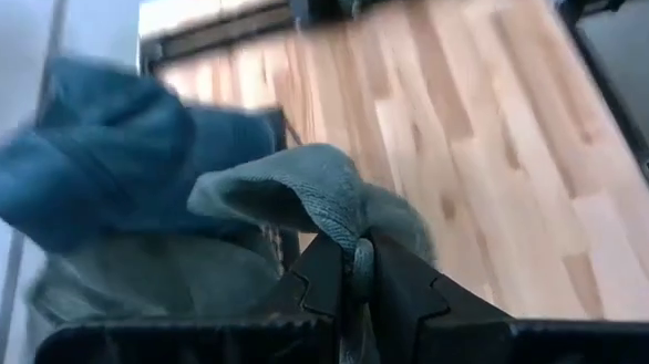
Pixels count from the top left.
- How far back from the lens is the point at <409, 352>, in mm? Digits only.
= 64
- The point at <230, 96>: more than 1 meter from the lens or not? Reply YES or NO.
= NO.
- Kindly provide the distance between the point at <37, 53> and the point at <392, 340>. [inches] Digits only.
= 112.3
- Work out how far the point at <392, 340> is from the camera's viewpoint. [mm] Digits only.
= 73
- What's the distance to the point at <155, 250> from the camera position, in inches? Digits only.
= 11.2
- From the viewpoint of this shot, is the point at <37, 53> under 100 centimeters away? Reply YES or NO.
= NO.
